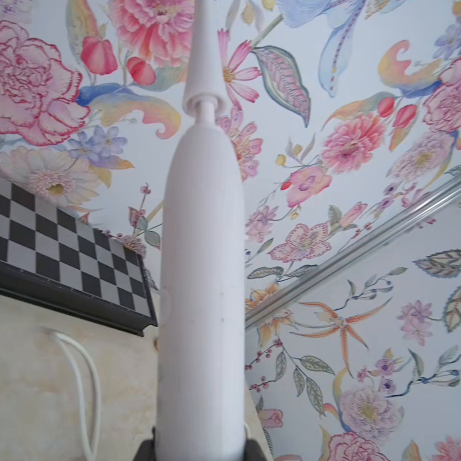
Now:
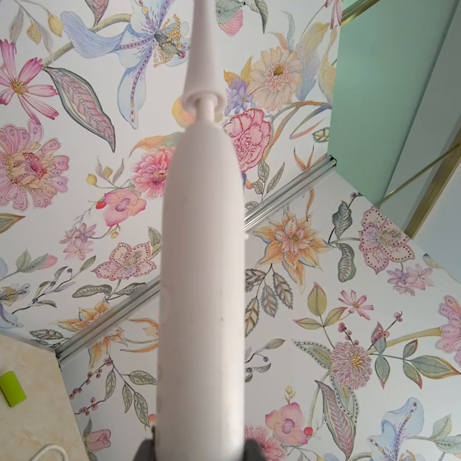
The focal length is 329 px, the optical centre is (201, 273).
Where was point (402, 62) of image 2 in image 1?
out of view
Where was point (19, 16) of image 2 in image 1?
[236, 0]
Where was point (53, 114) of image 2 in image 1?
[254, 97]
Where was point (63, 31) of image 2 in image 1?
[275, 3]
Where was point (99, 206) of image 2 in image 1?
[283, 187]
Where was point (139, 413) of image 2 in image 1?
[312, 400]
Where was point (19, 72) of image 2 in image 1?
[229, 59]
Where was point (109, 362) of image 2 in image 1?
[279, 343]
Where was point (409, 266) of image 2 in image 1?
out of view
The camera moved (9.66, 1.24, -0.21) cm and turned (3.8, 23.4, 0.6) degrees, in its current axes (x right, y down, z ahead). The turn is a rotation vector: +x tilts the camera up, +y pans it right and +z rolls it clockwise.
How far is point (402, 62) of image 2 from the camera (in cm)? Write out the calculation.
Match in image 1: out of view, so can't triangulate
Depth ≈ 105.4 cm
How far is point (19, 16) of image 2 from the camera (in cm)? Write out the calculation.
Match in image 1: (236, 0)
Lens distortion: small, but non-square pixels can throw off triangulation
Depth ≈ 39.9 cm
